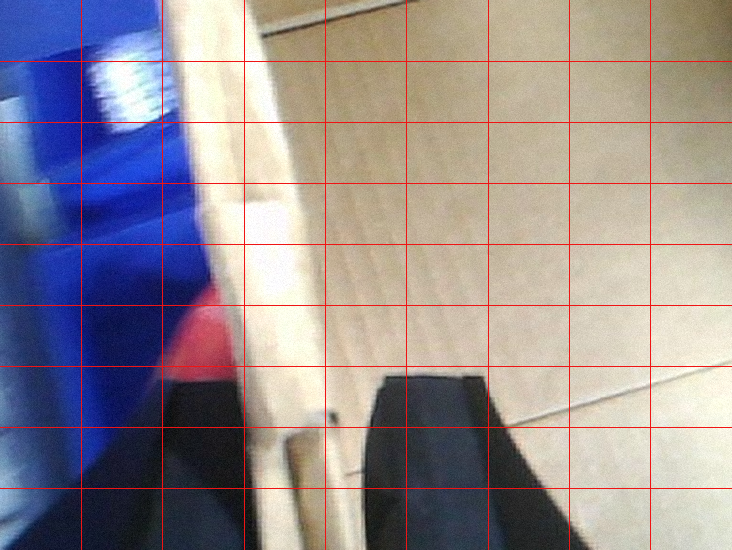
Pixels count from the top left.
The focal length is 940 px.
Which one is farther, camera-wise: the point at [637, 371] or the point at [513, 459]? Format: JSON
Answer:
{"value": "point at [637, 371]"}
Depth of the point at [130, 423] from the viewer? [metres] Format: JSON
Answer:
{"value_m": 0.099}
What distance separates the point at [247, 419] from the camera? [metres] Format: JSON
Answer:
{"value_m": 0.094}
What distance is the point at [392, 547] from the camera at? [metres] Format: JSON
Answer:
{"value_m": 0.087}
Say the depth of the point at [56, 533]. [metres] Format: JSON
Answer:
{"value_m": 0.081}
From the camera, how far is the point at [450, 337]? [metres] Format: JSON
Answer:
{"value_m": 0.302}
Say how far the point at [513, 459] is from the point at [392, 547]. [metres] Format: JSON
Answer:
{"value_m": 0.016}
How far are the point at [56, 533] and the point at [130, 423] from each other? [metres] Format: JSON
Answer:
{"value_m": 0.020}
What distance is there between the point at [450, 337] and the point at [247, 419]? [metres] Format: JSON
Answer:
{"value_m": 0.212}
